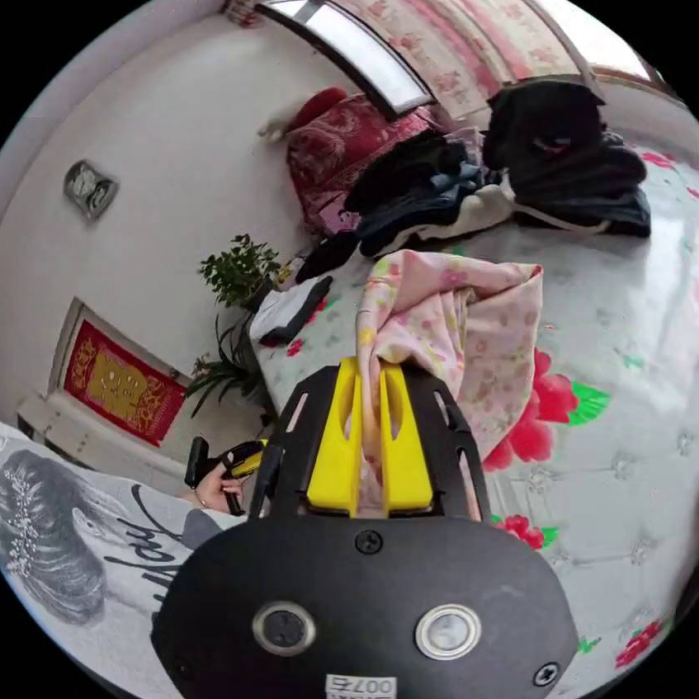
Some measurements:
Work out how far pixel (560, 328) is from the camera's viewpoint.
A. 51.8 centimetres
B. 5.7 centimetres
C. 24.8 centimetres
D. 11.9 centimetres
C

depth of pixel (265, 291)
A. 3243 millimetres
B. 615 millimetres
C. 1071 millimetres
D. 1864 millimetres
C

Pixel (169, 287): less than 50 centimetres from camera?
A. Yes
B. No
B

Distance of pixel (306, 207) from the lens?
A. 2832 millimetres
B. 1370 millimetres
B

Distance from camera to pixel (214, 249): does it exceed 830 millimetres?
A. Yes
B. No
A

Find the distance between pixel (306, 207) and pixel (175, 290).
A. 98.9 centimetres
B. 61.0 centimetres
A

